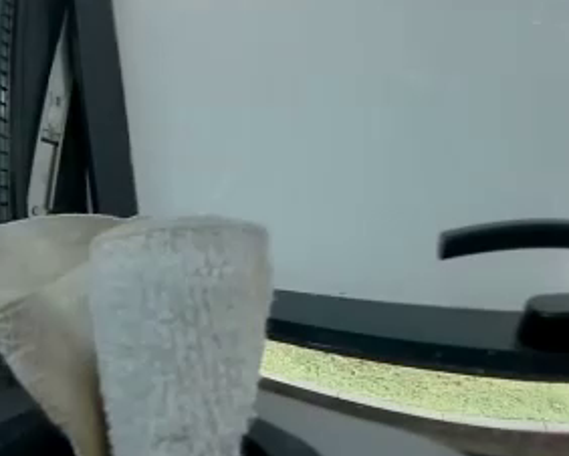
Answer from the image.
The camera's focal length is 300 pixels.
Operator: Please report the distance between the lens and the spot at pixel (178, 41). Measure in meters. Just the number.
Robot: 0.252
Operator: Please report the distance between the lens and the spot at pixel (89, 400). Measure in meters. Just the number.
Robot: 0.058
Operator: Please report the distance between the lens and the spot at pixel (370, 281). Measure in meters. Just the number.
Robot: 0.230
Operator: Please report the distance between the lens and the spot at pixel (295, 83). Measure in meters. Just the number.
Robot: 0.226
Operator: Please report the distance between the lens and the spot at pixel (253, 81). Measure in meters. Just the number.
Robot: 0.237
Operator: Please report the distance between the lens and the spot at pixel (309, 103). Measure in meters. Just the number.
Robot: 0.225
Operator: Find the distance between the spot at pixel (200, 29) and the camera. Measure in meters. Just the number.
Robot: 0.242
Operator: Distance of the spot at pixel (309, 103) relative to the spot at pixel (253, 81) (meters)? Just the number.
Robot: 0.051
